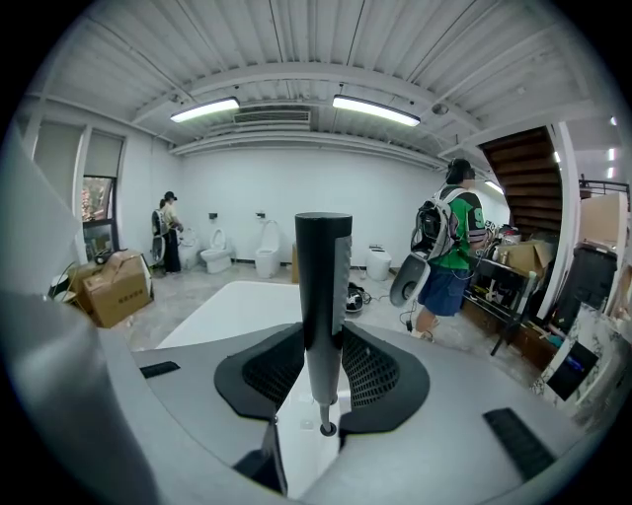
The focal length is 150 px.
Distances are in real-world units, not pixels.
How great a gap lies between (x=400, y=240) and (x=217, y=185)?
4269 mm

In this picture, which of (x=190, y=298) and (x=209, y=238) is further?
(x=209, y=238)

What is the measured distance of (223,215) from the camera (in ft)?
9.362

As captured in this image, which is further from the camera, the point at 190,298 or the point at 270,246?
the point at 270,246

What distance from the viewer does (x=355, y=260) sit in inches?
127.65

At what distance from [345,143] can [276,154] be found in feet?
4.502

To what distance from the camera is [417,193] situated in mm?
2991

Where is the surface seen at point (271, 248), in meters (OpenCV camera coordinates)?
(-0.996, -0.035, 2.756)

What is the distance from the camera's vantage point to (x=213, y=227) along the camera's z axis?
9.464 ft

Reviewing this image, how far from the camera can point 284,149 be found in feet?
8.686

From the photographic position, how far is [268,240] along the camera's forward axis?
2760 millimetres

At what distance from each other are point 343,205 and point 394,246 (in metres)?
1.497

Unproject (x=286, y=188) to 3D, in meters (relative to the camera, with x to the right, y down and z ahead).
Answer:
(-0.733, -1.233, 2.834)

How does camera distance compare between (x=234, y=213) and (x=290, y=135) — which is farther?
(x=234, y=213)

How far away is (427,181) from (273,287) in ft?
12.769

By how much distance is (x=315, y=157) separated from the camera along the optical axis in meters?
2.725

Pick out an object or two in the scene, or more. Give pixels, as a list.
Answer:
- holder (326, 429)

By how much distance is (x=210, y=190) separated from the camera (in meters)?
2.709
